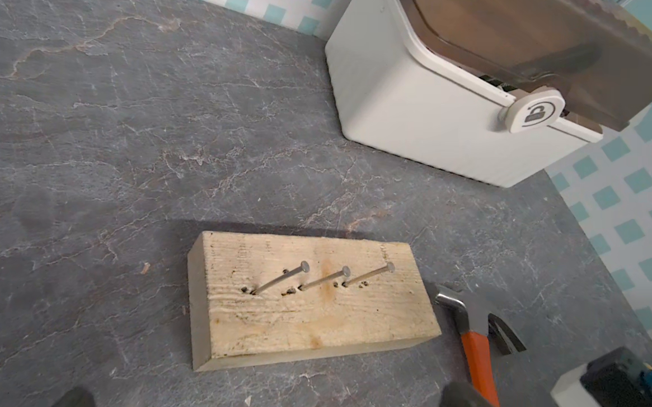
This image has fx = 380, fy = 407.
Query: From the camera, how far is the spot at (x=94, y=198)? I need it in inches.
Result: Estimated at 10.0 inches.
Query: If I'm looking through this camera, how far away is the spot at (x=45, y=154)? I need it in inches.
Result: It's about 9.8 inches away.
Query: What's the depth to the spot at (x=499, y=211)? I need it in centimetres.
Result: The spot at (x=499, y=211) sits about 58.1 centimetres away.
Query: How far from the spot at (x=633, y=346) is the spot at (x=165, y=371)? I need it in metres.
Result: Just about 0.635 metres.
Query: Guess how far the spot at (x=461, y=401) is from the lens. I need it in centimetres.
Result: The camera is 9.5 centimetres from the spot at (x=461, y=401).
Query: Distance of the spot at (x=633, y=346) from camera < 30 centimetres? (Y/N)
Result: N
